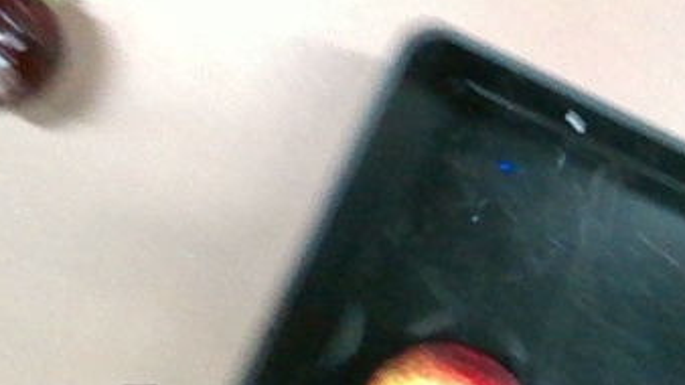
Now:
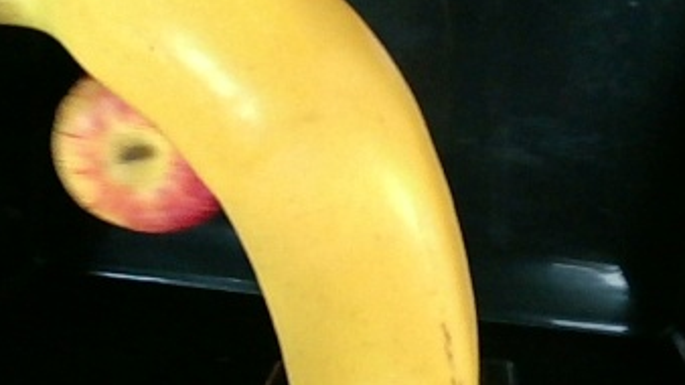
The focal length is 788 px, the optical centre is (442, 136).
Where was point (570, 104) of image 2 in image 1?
out of view
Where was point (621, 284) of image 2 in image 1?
out of view
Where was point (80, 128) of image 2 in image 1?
out of view
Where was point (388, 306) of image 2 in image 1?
out of view
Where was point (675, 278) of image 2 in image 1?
out of view
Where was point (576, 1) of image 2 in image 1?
out of view
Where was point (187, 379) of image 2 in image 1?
out of view
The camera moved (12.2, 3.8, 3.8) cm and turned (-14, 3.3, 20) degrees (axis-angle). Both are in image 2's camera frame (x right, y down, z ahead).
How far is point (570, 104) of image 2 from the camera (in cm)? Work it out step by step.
In image 1: out of view, so can't triangulate
Depth ≈ 34.2 cm
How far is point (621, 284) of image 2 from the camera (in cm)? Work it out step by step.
In image 1: out of view, so can't triangulate
Depth ≈ 36.4 cm
